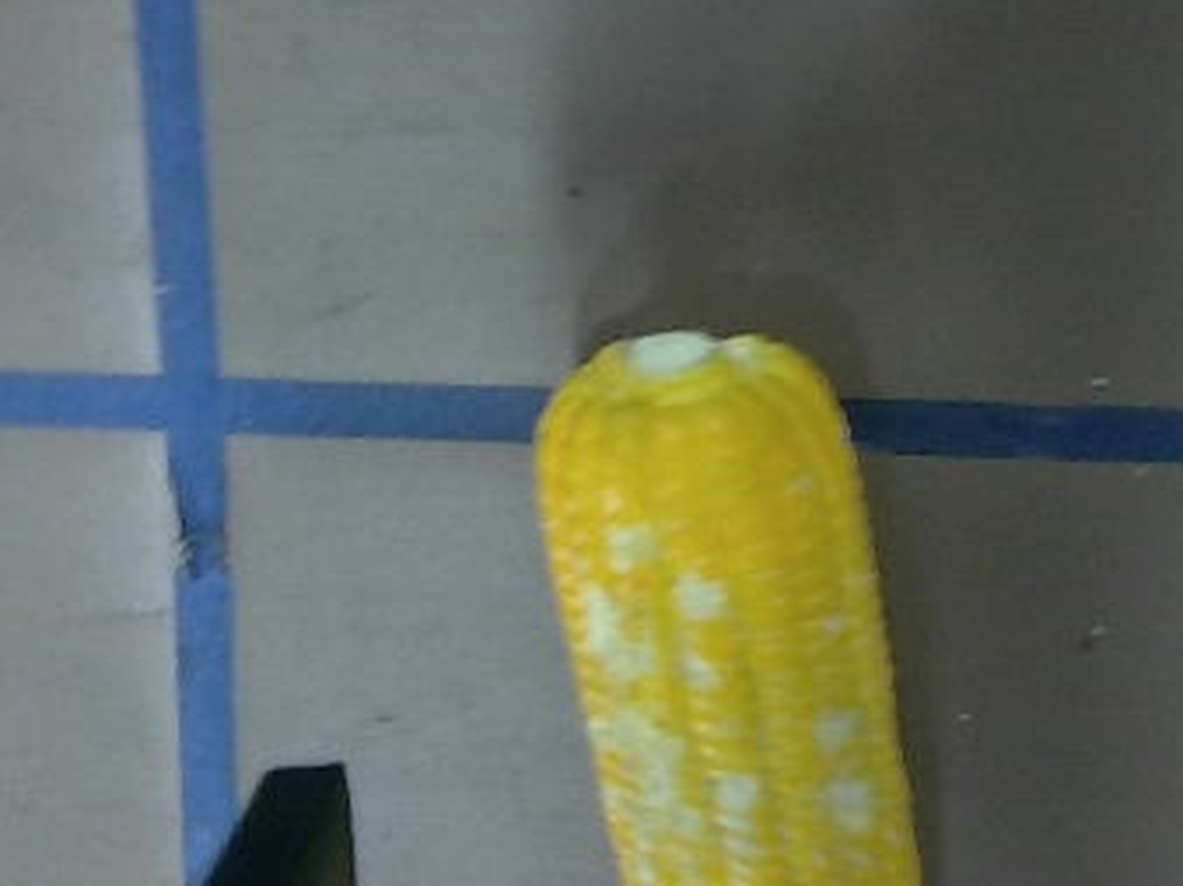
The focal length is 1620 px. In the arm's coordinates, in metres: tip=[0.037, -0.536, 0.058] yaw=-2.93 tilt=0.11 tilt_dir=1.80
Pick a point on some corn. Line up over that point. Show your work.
Corn: at (694, 464)
Spot straight below the gripper: (797, 524)
Error right in the image ≈ -0.014 m
Error up in the image ≈ 0.009 m
Image right, in the arm's axes = (cos(yaw), sin(yaw)) = (cos(-2.93), sin(-2.93)) = (-0.978, -0.210)
Image up, in the arm's axes = (-sin(yaw), cos(yaw)) = (0.210, -0.978)
Move = error right × image right + error up × image up = -0.014 × (-0.978, -0.210) + 0.009 × (0.210, -0.978) = (0.016, -0.006) m
New position = tip + move = (0.037, -0.536) + (0.016, -0.006) = (0.053, -0.542) m
Distance to move = √(0.016² + (-0.006)²) = 0.017 m
Lined up already (within 0.02 m)? 0.017 < 0.02, so yes
